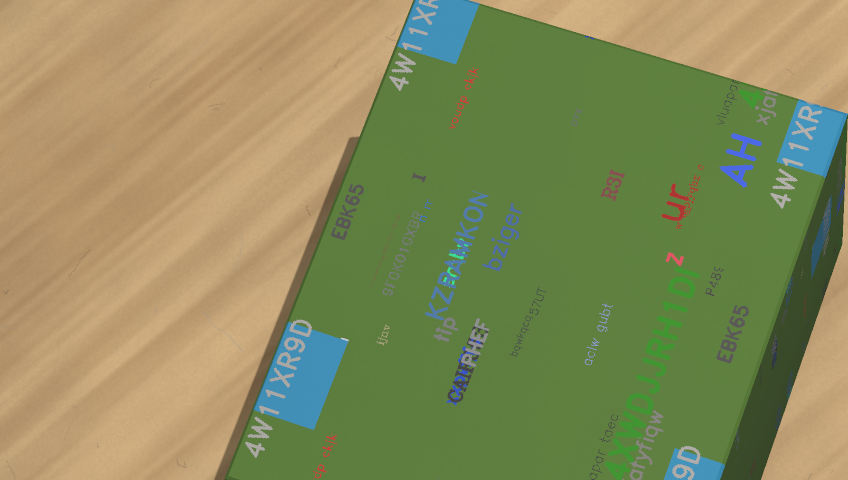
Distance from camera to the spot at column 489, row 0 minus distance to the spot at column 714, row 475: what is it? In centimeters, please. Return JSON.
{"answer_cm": 15.1}
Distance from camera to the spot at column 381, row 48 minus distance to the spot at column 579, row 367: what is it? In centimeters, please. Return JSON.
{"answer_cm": 13.8}
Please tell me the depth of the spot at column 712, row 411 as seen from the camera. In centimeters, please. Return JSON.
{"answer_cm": 73.1}
